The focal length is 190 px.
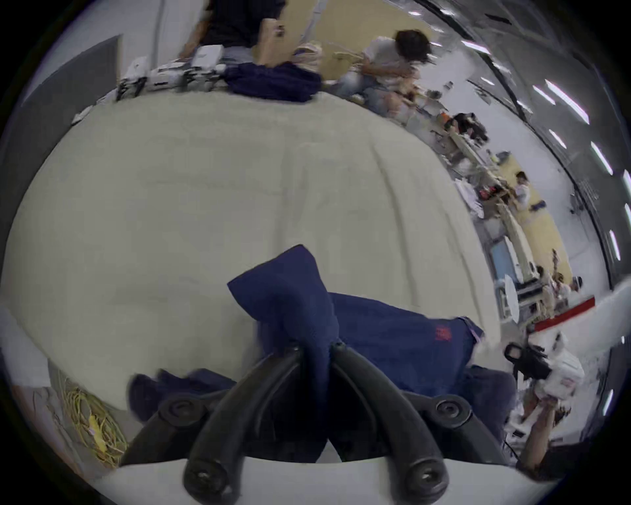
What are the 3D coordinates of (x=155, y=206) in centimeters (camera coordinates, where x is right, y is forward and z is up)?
(-26.9, 23.2, 7.9)

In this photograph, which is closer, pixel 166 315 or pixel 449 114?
pixel 166 315

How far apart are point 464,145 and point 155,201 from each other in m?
4.515

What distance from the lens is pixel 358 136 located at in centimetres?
54.7

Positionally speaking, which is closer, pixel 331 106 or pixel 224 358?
pixel 224 358

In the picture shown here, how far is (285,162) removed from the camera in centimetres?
36.8

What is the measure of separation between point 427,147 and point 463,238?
725 mm

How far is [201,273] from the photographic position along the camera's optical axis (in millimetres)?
227

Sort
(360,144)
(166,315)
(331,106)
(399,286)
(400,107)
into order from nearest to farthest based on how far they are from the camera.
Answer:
(166,315) → (399,286) → (360,144) → (331,106) → (400,107)

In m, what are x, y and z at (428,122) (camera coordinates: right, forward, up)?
(3.378, 4.001, 3.930)

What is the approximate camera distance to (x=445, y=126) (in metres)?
3.097

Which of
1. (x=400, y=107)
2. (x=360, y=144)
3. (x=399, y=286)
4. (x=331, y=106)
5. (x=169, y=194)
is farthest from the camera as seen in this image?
(x=400, y=107)

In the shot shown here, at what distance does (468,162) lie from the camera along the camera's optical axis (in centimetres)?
251.2

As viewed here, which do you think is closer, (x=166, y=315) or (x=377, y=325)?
(x=166, y=315)

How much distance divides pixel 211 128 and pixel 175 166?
0.521ft

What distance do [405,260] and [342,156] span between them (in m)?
0.309

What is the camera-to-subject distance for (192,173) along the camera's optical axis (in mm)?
281

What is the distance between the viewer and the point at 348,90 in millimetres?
815

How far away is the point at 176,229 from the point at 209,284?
10.6cm

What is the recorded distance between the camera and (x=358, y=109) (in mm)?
725

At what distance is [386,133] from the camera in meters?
0.679

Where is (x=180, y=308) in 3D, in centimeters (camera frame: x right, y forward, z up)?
(-17.7, 19.7, -7.3)

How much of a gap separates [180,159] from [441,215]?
74.8 centimetres
